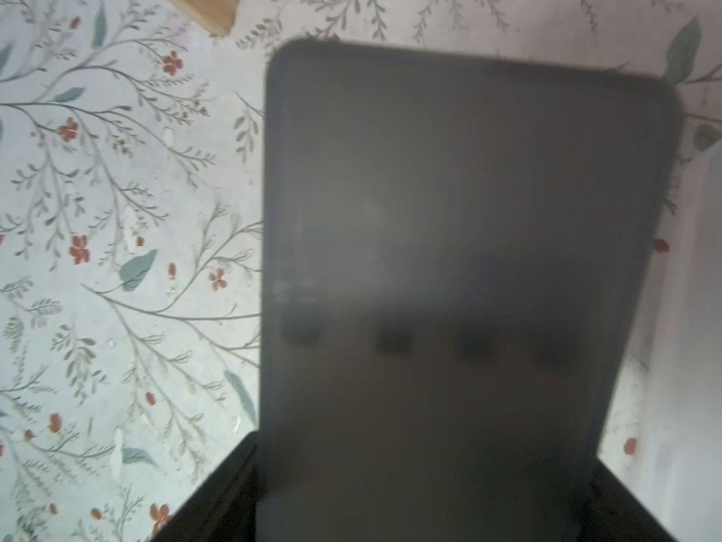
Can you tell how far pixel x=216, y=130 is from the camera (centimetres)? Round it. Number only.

22

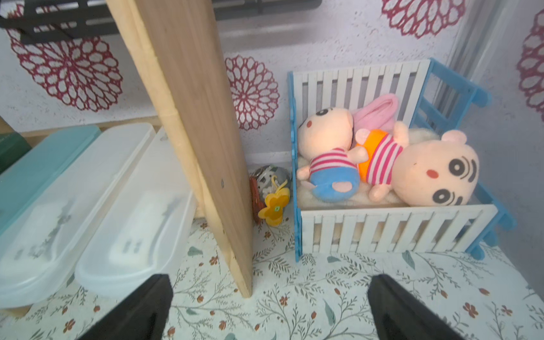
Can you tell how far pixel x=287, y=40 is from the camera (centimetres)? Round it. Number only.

43

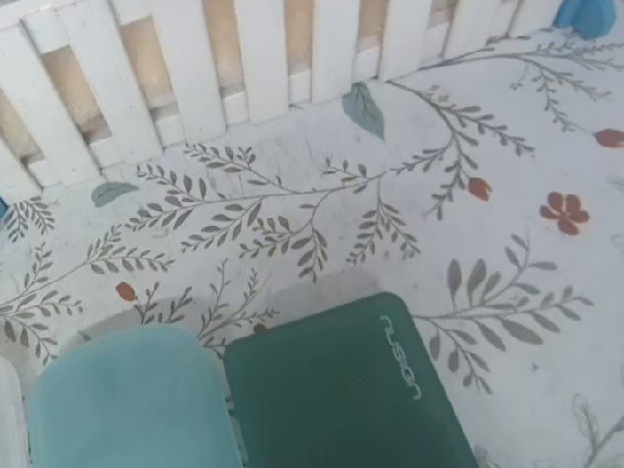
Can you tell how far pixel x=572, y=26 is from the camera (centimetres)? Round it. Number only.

31

